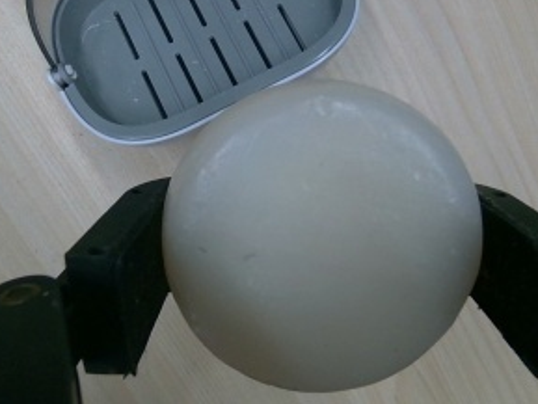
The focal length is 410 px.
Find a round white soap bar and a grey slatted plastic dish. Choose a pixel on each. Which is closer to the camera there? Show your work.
Round white soap bar: at (322, 233), depth ≈ 7.7 cm
Grey slatted plastic dish: at (168, 34), depth ≈ 19.1 cm
Compare the depths: 7.7 < 19.1
Closer: round white soap bar
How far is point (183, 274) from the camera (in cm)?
8.2
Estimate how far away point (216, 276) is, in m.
0.080
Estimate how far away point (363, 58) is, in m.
0.219
